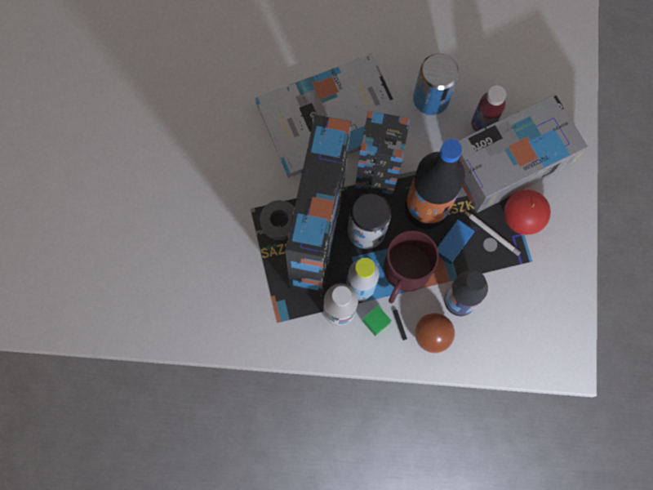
Operator: From where this photo was taken, how far away is point [586, 394]?
Robot: about 1.54 m
Operator: how far is the ball at pixel [434, 332] from the block at pixel [376, 320] in real life
Robot: about 0.10 m
Operator: Point [515, 427] from the bottle at pixel [363, 278], distance?
Robot: about 0.97 m
Operator: Need depth of the bottle at pixel [363, 278] from the camera.
Robot: about 1.44 m
Operator: Looking at this photo, what's the depth of the ball at pixel [434, 332]?
Robot: about 1.50 m
Operator: Camera distance of the block at pixel [376, 320]?
Robot: about 1.53 m
Operator: How far is point [563, 483] from me, looking through this camera?
Robot: about 2.20 m
